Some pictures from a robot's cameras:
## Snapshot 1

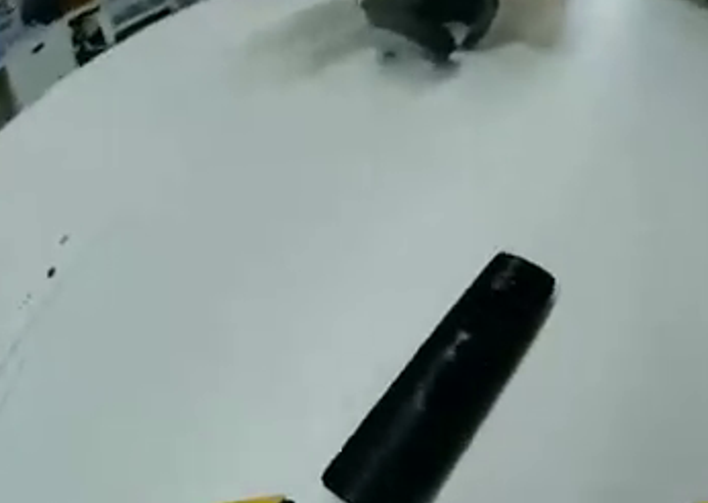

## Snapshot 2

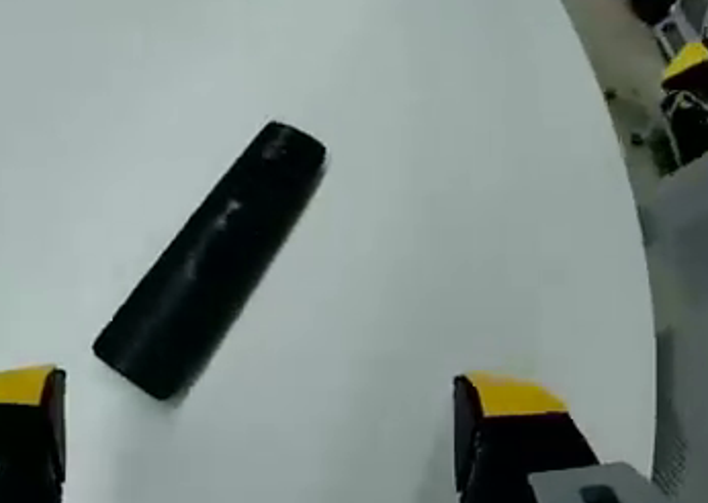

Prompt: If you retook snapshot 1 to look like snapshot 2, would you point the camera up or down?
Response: Down.

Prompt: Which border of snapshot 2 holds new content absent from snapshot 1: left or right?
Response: Right.

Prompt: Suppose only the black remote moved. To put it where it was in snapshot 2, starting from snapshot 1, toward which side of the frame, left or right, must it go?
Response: Left.

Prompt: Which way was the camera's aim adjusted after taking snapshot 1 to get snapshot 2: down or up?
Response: Down.

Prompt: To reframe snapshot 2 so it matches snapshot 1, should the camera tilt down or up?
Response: Up.

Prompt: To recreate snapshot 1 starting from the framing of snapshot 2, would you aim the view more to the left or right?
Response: Left.

